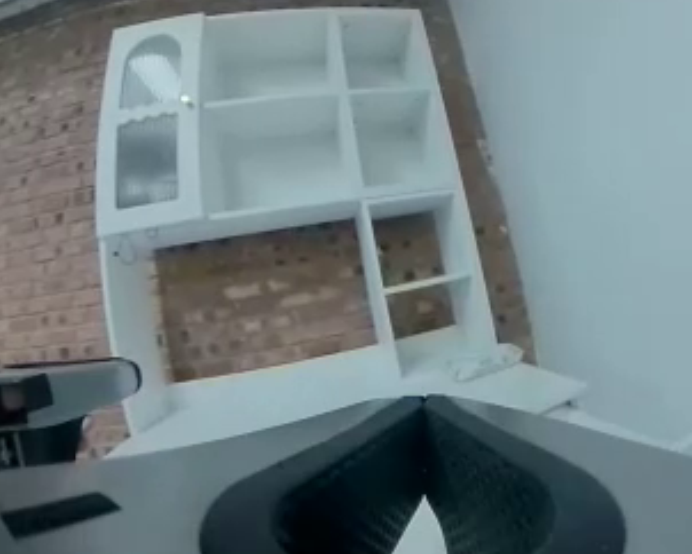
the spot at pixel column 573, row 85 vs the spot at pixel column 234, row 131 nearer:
the spot at pixel column 573, row 85
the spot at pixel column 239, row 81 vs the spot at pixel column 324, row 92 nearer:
the spot at pixel column 324, row 92
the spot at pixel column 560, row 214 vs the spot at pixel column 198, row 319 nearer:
the spot at pixel column 560, row 214
